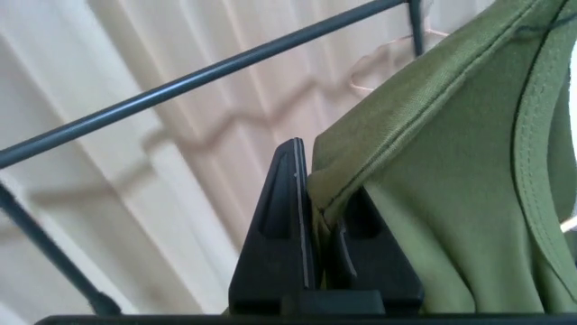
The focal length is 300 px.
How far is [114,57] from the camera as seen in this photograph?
19.12 inches

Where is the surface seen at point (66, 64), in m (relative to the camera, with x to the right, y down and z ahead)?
(-0.378, -0.162, 0.497)

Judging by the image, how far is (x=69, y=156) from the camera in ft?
1.856

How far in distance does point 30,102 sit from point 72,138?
0.205 m

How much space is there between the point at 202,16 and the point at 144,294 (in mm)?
648

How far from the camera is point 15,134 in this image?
49.3 cm

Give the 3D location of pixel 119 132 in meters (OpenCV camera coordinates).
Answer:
(-0.333, -0.055, 0.581)

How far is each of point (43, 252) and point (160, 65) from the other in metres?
0.370

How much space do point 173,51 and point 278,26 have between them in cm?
22.0

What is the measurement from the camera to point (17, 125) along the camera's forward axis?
1.623 feet

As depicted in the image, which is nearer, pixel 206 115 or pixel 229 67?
pixel 229 67

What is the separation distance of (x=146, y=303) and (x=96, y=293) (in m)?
0.266

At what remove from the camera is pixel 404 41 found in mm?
749

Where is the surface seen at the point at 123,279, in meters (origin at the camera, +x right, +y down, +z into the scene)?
(-0.372, 0.272, 0.662)

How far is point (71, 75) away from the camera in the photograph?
507mm

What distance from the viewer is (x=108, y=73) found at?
1.627 feet

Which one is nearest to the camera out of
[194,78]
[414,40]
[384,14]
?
[194,78]

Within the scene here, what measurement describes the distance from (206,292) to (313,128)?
1.820 feet

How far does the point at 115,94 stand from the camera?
0.516m

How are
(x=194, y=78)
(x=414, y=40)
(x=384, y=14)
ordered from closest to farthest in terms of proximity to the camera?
(x=194, y=78) → (x=414, y=40) → (x=384, y=14)

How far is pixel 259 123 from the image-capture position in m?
0.690

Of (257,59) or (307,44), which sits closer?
(257,59)

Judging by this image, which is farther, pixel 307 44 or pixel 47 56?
pixel 307 44
